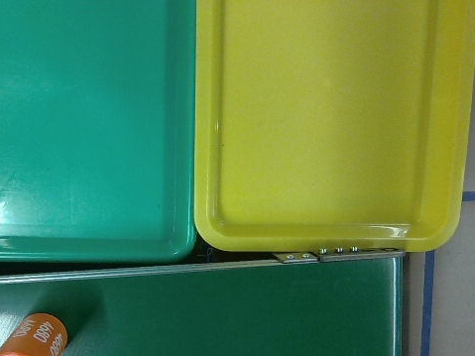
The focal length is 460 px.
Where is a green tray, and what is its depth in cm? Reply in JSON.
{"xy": [60, 99], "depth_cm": 45.2}
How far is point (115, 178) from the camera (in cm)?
46.5
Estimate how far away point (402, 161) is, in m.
0.476
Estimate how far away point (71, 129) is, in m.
0.457
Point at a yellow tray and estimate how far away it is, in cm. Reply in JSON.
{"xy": [334, 101], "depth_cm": 46.3}
